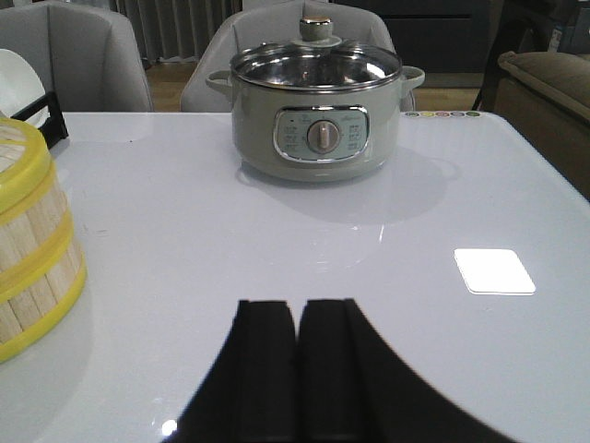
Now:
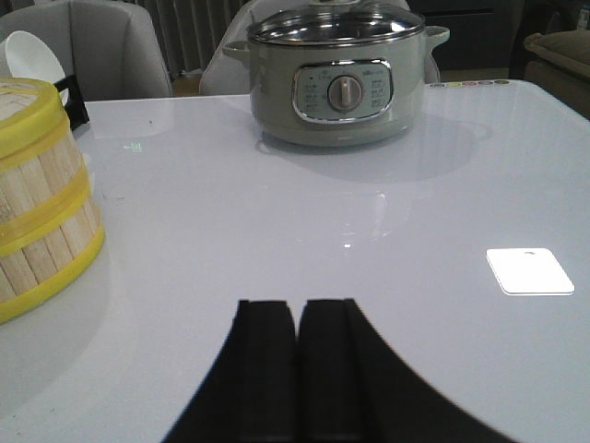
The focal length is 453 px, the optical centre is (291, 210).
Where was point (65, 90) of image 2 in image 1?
[45, 108]
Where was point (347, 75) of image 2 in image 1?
[326, 120]
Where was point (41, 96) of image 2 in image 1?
[29, 147]
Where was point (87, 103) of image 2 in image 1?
[65, 116]
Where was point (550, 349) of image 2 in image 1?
[497, 410]
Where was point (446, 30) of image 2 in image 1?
[422, 73]
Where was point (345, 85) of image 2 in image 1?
[323, 129]
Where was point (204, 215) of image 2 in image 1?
[184, 253]
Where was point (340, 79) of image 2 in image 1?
[319, 124]
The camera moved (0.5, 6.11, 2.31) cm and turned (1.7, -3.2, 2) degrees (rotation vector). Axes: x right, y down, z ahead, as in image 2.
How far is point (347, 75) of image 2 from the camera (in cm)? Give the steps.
Match in image 1: (326, 120)
Lens distortion: small
Without the rotation = (326, 120) rotated by (-1.7, 3.2, -2) degrees = (348, 132)
Parallax in y = 132 - 75 = 57 px
Pixels from centre = 132 - 210 = -78 px
Depth = (focal length * move down - pixels from centre * move ahead) / parallax = (453 * 6.11 - (-78) * 2.31) / 57 = (2767.83 - (-180.18)) / 57 = 2948.01 / 57 = 51.7 cm
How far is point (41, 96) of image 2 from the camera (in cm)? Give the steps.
Match in image 1: (29, 147)
Lens distortion: small
Without the rotation = (29, 147) rotated by (-1.7, 3.2, -2) degrees = (61, 171)
Parallax in y = 171 - 96 = 75 px
Pixels from centre = 171 - 210 = -39 px
Depth = (focal length * move down - pixels from centre * move ahead) / parallax = (453 * 6.11 - (-39) * 2.31) / 75 = (2767.83 - (-90.09)) / 75 = 2857.92 / 75 = 38.1 cm
